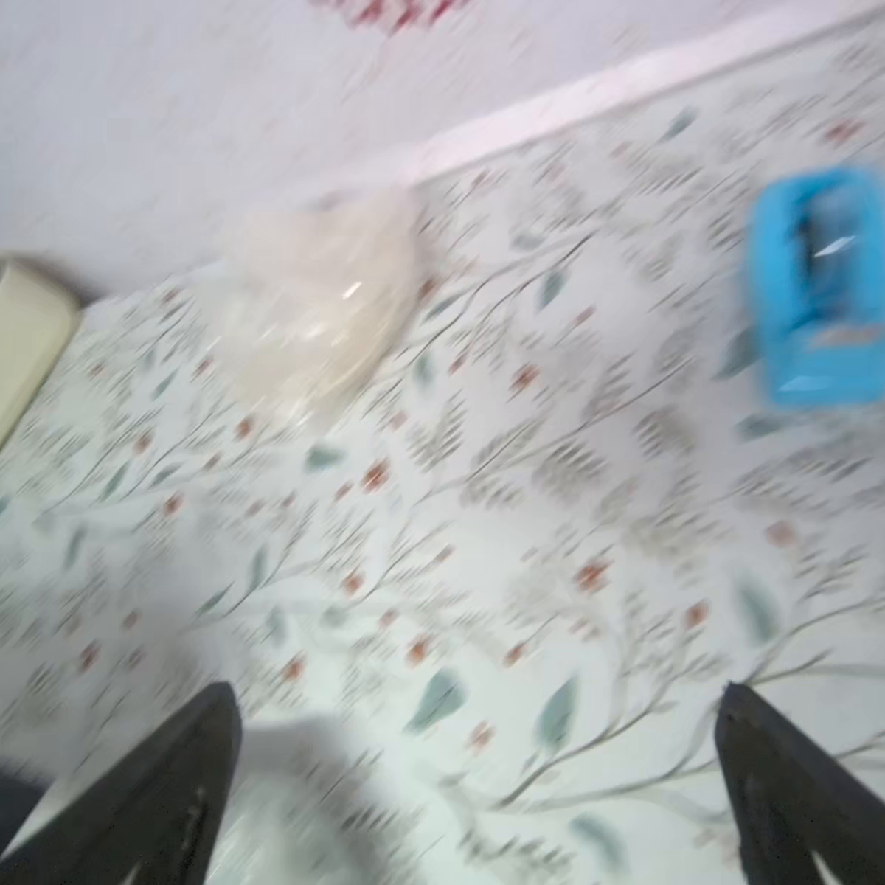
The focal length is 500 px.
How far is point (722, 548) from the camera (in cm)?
22.7
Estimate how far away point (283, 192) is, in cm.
45.1
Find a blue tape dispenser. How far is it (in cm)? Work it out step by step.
Position in the image: (821, 223)
Endpoints: (816, 171), (829, 405)
Span in the image = √((829 − 816)² + (405 − 171)²) = 234 px
True span ≈ 10.3 cm
Distance from the camera = focal length × true span / span in the image = 500 × 10.3 / 234 = 22.0 cm
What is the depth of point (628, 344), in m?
0.282
